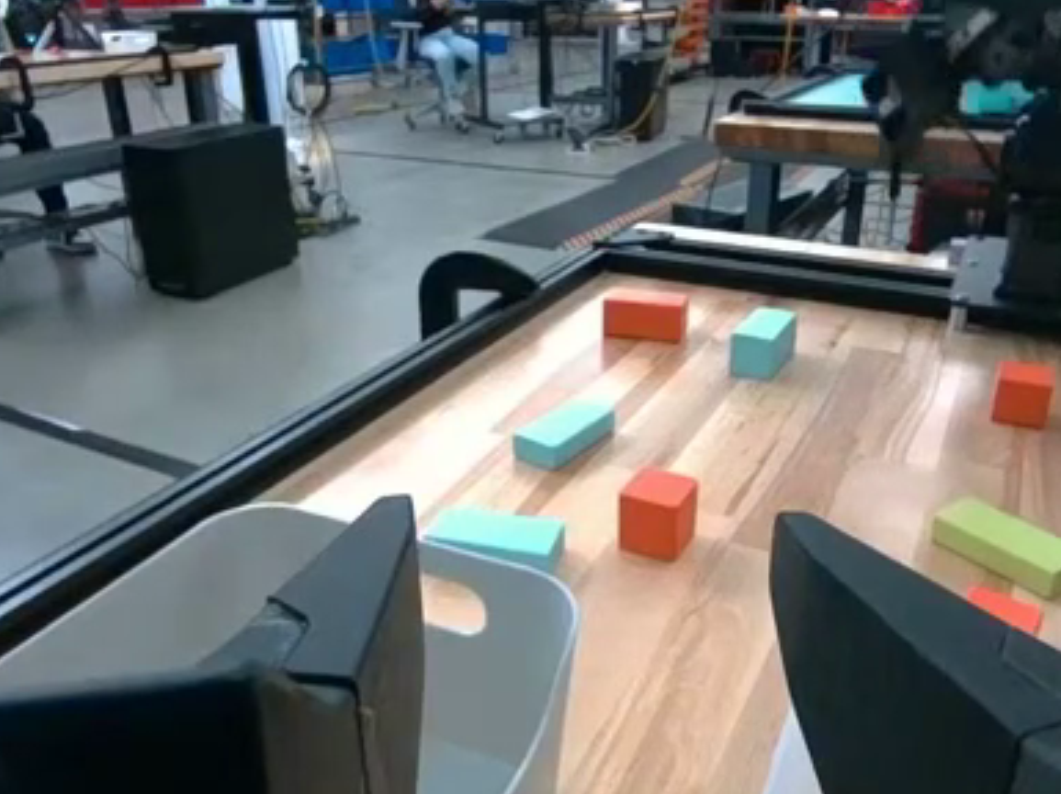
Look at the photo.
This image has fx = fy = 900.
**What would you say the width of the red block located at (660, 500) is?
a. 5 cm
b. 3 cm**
b. 3 cm

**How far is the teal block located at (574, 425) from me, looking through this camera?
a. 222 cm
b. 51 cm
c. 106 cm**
b. 51 cm

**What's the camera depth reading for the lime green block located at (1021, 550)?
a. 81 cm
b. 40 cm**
b. 40 cm

